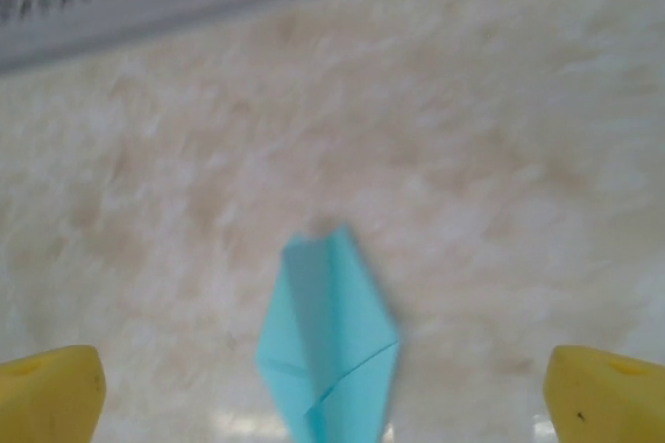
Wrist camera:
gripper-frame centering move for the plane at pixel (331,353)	right by 0.6 cm, then down by 16.1 cm
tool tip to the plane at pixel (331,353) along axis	16.5 cm
